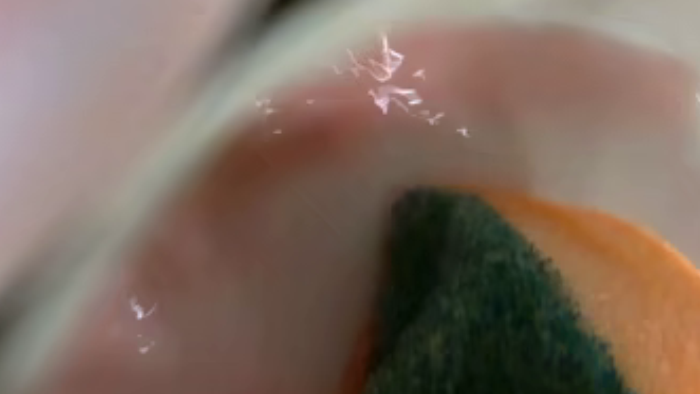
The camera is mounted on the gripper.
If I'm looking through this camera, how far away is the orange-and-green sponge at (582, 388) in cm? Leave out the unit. 9.7
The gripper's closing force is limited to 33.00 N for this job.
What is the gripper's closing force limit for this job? 33.00 N
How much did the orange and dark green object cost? Can't tell from the photo.
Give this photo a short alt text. Blurry close-up of a dark green and orange object beside a pale curved rim.
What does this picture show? It is a blurry close-up of an orange object with a rough dark green part, next to a pinkish surface with a pale curved rim and a few bright glints.
